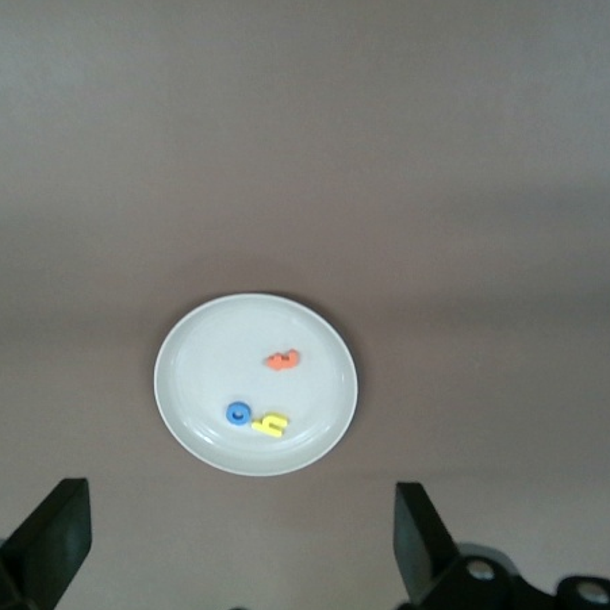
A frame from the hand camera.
1. Relative to my fingertips, how far to the side is the beige plate at (x=185, y=344) in centimeters?
Left by 8.0 cm.
